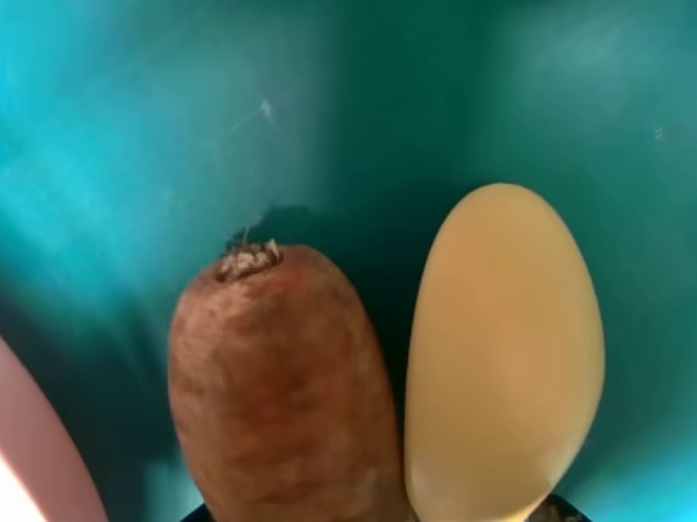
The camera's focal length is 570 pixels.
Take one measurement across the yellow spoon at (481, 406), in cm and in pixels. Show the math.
Actual size ≈ 2.6 cm
Edges: (405, 398), (593, 420)
Apparent size = √((593 - 405)² + (420 - 398)²) = 189 px
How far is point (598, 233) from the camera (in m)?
0.075
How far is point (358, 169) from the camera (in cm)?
7.2
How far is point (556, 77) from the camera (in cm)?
6.7
